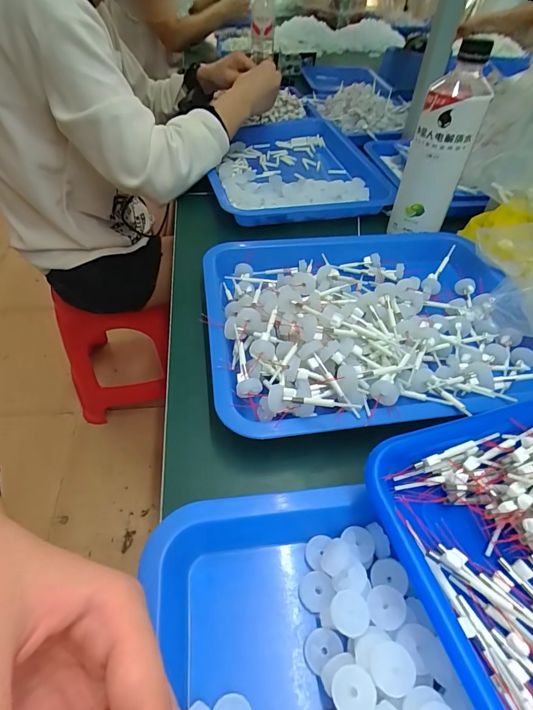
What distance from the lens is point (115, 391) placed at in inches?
43.75

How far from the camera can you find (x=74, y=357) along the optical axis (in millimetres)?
1072

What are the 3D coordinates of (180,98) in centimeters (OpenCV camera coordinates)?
(-18.5, -55.4, 82.4)

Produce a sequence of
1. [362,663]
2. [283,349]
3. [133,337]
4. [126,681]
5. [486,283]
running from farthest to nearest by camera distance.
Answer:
[133,337]
[486,283]
[283,349]
[362,663]
[126,681]

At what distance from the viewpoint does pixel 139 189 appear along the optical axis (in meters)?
0.56

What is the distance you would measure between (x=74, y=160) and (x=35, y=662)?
68.9 centimetres

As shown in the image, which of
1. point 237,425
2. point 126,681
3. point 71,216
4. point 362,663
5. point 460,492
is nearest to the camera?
point 126,681

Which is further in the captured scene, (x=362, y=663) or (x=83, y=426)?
(x=83, y=426)

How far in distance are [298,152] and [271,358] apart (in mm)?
551

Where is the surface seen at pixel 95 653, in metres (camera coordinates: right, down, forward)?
(-0.058, 0.102, 0.130)

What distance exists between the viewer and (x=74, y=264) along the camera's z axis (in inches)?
28.88

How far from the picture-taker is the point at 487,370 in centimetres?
33.9

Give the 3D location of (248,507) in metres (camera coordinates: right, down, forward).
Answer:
(-0.011, 0.096, 0.241)

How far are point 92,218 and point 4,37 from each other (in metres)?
0.28

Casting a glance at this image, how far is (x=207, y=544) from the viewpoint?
243 mm

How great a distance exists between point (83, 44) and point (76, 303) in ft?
1.70

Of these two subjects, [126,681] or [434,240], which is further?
[434,240]

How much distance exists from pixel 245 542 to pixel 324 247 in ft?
1.10

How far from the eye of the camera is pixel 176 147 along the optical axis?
0.54m

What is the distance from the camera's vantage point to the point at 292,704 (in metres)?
0.20

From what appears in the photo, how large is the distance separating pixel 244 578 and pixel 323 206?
0.46 meters

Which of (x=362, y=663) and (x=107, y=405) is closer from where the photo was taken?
(x=362, y=663)

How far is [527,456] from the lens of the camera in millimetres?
232
